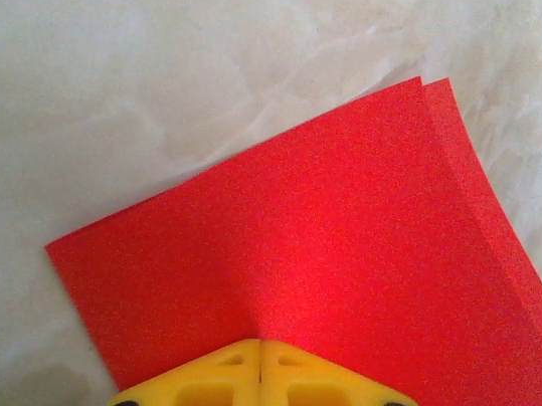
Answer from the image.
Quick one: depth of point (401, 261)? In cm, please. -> 11.3
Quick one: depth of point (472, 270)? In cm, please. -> 13.4
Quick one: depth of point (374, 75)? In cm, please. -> 9.8
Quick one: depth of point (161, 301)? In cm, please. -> 7.2
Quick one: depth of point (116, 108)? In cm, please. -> 6.0
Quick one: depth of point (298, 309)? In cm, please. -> 9.3
